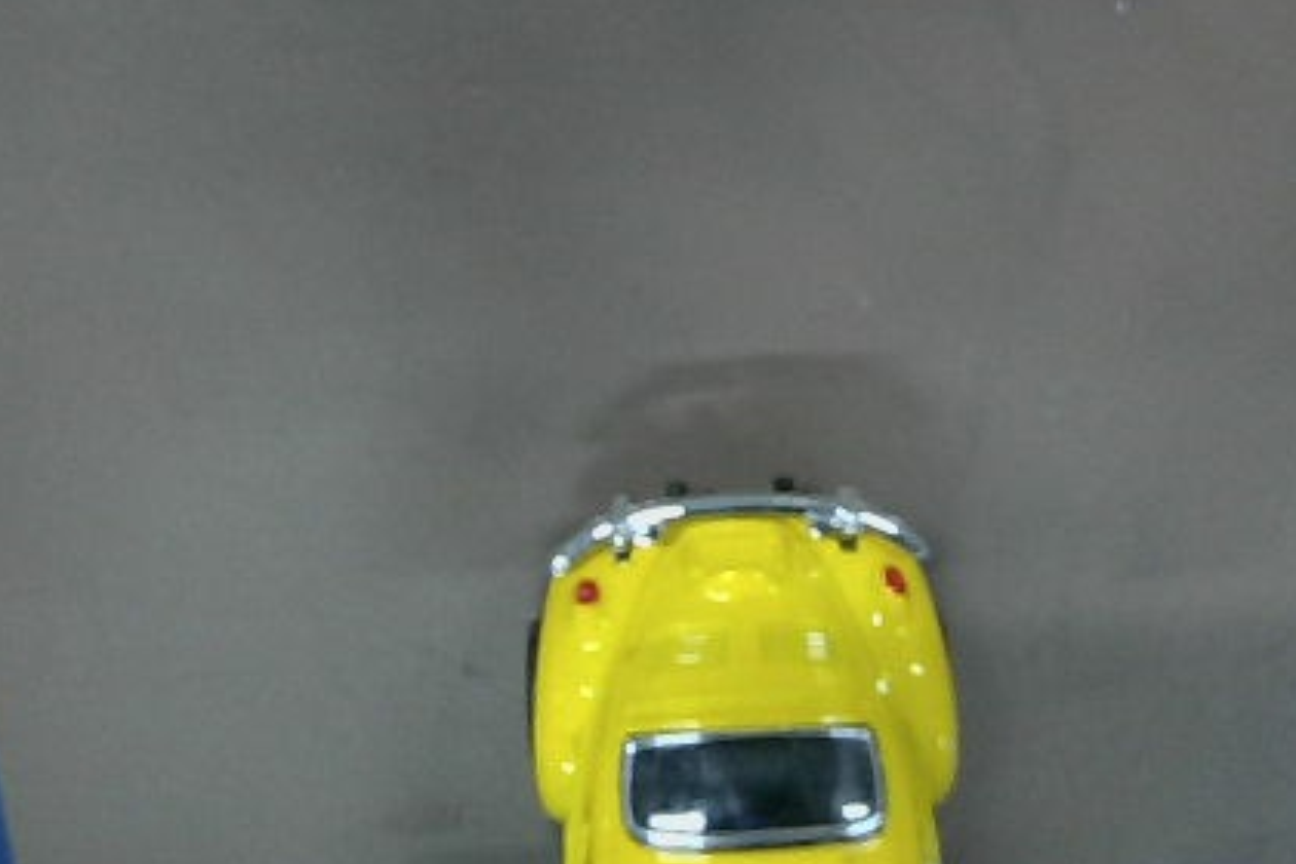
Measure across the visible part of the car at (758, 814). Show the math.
Actual size ≈ 4.1 cm
Edge pixels: (544, 814), (936, 814)
Apparent size = 936 − 544 = 392 px
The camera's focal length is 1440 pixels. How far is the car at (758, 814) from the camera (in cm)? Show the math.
Distance = focal length × actual size / apparent size = 1440 × 4.1 / 392 = 15.1 cm
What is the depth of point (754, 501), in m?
0.158
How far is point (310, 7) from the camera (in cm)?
15.2
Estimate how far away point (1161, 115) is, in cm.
15.4
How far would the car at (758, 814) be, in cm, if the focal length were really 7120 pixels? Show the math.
Distance = focal length × actual size / apparent size = 7120 × 4.1 / 392 = 74.5 cm
